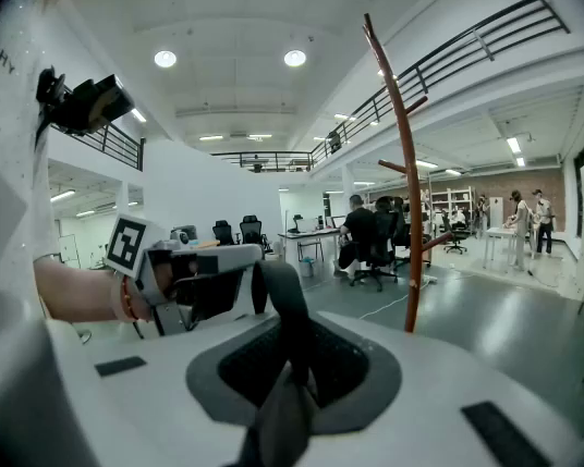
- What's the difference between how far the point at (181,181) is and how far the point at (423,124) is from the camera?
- About 1.77 m further away.
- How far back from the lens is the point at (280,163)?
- Around 5.52 m.
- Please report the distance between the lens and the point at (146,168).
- It's 3.24 m away.
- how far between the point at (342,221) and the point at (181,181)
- approx 3.92 m
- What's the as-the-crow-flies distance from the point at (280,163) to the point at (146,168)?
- Best guess: 4.11 m.
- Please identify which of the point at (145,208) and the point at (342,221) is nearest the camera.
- Should be the point at (342,221).
